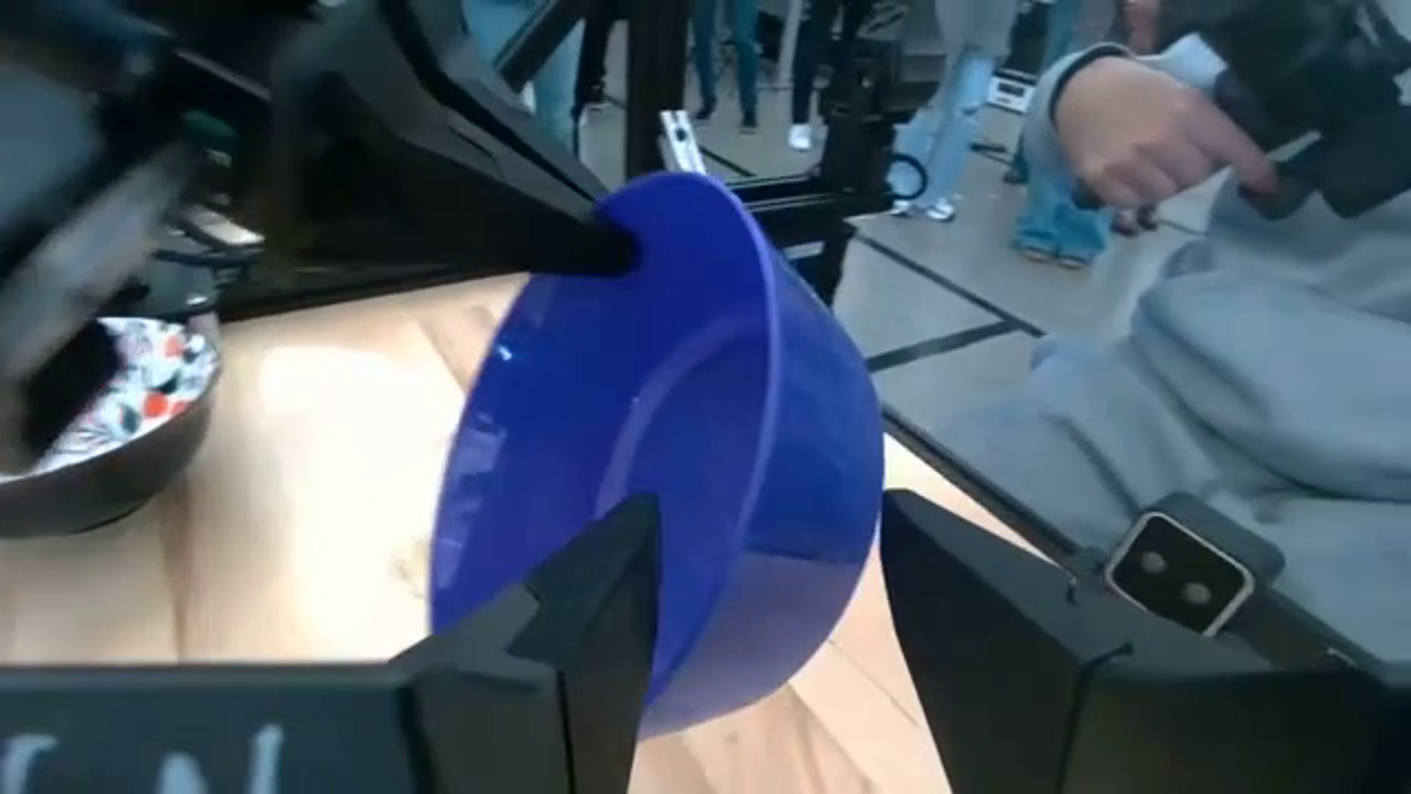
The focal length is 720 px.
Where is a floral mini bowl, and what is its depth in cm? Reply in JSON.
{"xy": [124, 451], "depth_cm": 25.9}
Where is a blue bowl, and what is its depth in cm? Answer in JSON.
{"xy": [673, 384], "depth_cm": 18.8}
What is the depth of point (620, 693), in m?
0.079
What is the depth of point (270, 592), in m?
0.275
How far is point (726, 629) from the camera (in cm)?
10.0
